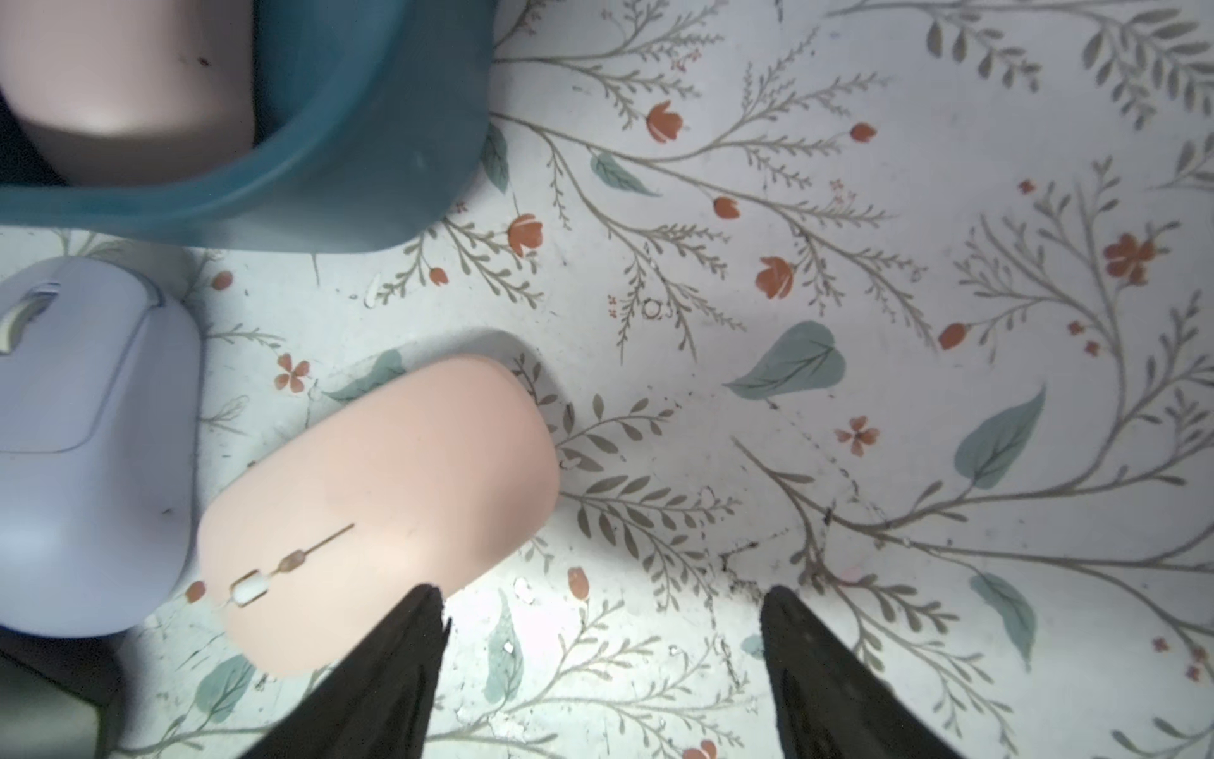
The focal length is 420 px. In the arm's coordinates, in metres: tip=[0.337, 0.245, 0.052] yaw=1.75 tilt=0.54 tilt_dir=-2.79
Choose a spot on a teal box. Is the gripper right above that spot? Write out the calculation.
Teal box: pixel (368, 165)
Going straight down, the gripper lands at: (616, 555)
Error right in the picture ≈ -0.049 m
Error up in the picture ≈ 0.090 m
Picture right, in the arm's axes = (cos(yaw), sin(yaw)) = (cos(1.75), sin(1.75)) = (-0.178, 0.984)
Picture up, in the arm's axes = (-sin(yaw), cos(yaw)) = (-0.984, -0.178)
Move = error right × picture right + error up × picture up = -0.049 × (-0.178, 0.984) + 0.090 × (-0.984, -0.178) = (-0.080, -0.064) m
Target = tip + move = (0.337, 0.245) + (-0.080, -0.064) = (0.257, 0.181) m
Length of the move = √((-0.080)² + (-0.064)²) = 0.102 m
Lined up (within 0.02 m)? 0.102 ≥ 0.02, so no
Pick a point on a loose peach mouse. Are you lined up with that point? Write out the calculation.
Loose peach mouse: pixel (394, 499)
Going straight down, the gripper lands at: (616, 555)
Error right in the picture ≈ -0.057 m
Error up in the picture ≈ 0.020 m
Picture right, in the arm's axes = (cos(yaw), sin(yaw)) = (cos(1.75), sin(1.75)) = (-0.178, 0.984)
Picture up, in the arm's axes = (-sin(yaw), cos(yaw)) = (-0.984, -0.178)
Move = error right × picture right + error up × picture up = -0.057 × (-0.178, 0.984) + 0.020 × (-0.984, -0.178) = (-0.010, -0.060) m
Target = tip + move = (0.337, 0.245) + (-0.010, -0.060) = (0.327, 0.185) m
Length of the move = √((-0.010)² + (-0.060)²) = 0.061 m
Lined up (within 0.02 m)? 0.061 ≥ 0.02, so no
